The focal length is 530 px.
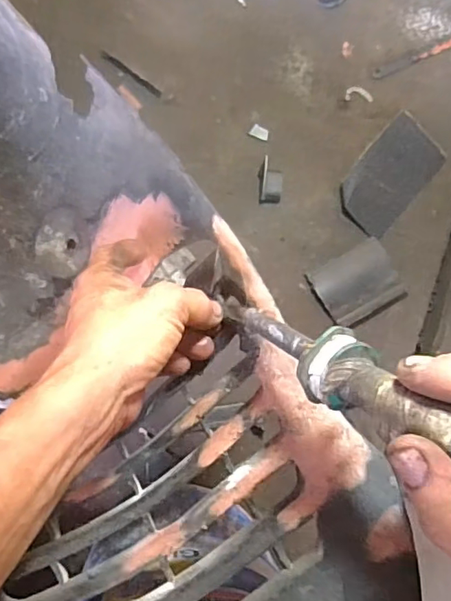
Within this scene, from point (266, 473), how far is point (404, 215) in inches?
13.85

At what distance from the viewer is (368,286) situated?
52.9 cm

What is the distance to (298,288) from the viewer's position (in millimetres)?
529

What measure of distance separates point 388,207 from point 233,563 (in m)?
0.391

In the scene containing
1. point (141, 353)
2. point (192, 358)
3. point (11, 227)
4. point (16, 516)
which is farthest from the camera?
point (11, 227)

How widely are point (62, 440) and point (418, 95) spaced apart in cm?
50.8

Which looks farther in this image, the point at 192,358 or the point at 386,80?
the point at 386,80

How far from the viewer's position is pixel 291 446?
29.5 cm

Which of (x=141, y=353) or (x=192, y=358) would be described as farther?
(x=192, y=358)

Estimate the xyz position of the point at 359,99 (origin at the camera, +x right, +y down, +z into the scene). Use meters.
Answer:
(0.136, -0.206, 0.561)

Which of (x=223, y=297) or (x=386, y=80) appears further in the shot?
(x=386, y=80)

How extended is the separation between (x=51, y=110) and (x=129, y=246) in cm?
15.7

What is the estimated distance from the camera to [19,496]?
23.1 centimetres

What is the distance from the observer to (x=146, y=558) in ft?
0.942

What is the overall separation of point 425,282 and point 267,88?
0.254m

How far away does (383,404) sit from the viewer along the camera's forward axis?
212 millimetres

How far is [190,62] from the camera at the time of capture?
55.0cm

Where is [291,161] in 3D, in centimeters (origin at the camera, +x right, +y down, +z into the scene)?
(6.6, -14.0, 54.8)

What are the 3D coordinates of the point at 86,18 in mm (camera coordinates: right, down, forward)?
(-141, -285, 534)

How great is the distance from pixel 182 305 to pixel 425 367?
0.135m

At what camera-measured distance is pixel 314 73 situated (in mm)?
561

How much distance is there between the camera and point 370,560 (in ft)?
0.803

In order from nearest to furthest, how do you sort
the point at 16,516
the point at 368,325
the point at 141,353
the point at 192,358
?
the point at 16,516, the point at 141,353, the point at 192,358, the point at 368,325
